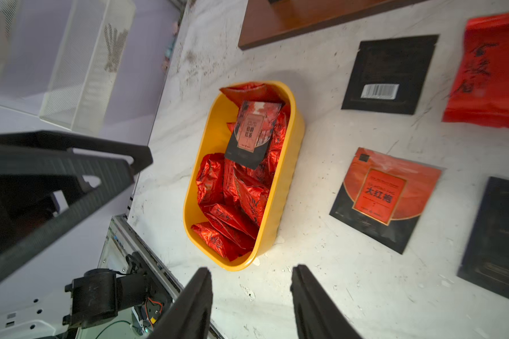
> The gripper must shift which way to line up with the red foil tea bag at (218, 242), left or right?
left
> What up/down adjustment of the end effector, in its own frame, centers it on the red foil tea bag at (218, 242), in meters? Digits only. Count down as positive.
0.122
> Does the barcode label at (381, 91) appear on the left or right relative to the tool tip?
right
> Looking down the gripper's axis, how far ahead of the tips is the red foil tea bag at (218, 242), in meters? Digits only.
0.135
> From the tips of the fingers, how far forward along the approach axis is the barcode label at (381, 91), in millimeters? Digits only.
185
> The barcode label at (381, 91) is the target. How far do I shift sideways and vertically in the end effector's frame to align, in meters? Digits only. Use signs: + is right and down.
(0.158, -0.060)
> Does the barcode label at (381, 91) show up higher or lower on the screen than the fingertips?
higher
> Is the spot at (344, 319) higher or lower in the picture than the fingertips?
lower
